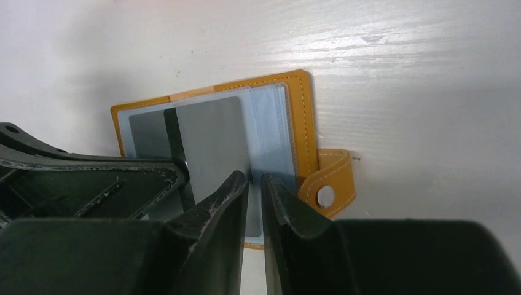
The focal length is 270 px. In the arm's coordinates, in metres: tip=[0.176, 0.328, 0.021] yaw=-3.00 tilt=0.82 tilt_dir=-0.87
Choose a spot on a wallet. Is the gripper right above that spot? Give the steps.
Wallet: pixel (241, 122)
Where the gripper would land: (258, 176)
Offset right in the image ~ -0.011 m
Offset up in the image ~ 0.030 m
Image right, in the arm's axes = (cos(yaw), sin(yaw)) = (cos(-3.00), sin(-3.00)) = (-0.990, -0.141)
Image up, in the arm's axes = (-sin(yaw), cos(yaw)) = (0.141, -0.990)
Move = offset right * image right + offset up * image up = -0.011 * (-0.990, -0.141) + 0.030 * (0.141, -0.990) = (0.015, -0.028) m
Target = tip + move = (0.176, 0.328) + (0.015, -0.028) = (0.191, 0.300) m
Length of the move = sqrt(0.015**2 + (-0.028)**2) = 0.032 m
Lined up (within 0.02 m)? 0.032 >= 0.02, so no
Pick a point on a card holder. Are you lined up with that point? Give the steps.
Card holder: pixel (333, 172)
Where the gripper would land: (258, 176)
Offset right in the image ~ 0.045 m
Offset up in the image ~ 0.012 m
Image right, in the arm's axes = (cos(yaw), sin(yaw)) = (cos(-3.00), sin(-3.00)) = (-0.990, -0.141)
Image up, in the arm's axes = (-sin(yaw), cos(yaw)) = (0.141, -0.990)
Move = offset right * image right + offset up * image up = 0.045 * (-0.990, -0.141) + 0.012 * (0.141, -0.990) = (-0.043, -0.018) m
Target = tip + move = (0.176, 0.328) + (-0.043, -0.018) = (0.133, 0.310) m
Length of the move = sqrt((-0.043)**2 + (-0.018)**2) = 0.047 m
Lined up (within 0.02 m)? 0.047 >= 0.02, so no
